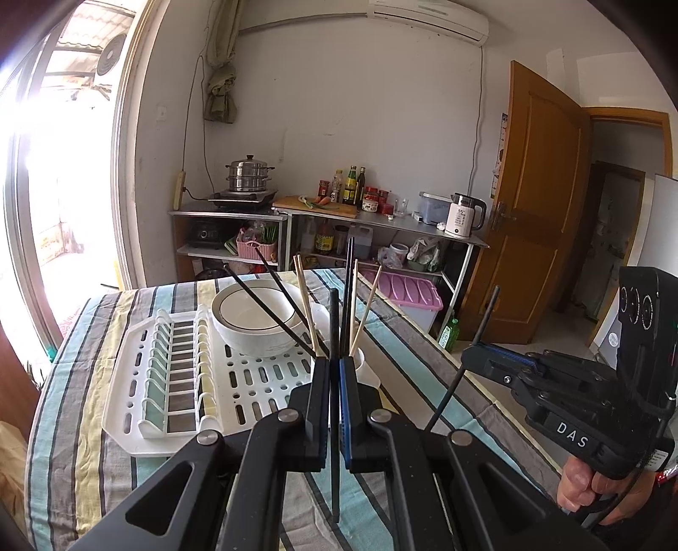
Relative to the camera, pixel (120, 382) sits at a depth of twenty-seven centimetres.
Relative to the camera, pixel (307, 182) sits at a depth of one hundred sixty-one centimetres.
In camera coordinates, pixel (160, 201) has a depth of one hundred fourteen centimetres.
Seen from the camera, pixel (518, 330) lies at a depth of one hundred sixty-five centimetres.
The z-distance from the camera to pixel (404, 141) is one hundred forty-three centimetres.
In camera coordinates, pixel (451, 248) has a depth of one hundred sixty-six centimetres.
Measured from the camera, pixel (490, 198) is one hundred fifty-six centimetres away.
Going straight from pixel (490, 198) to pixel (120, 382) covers two hundred eleven centimetres.
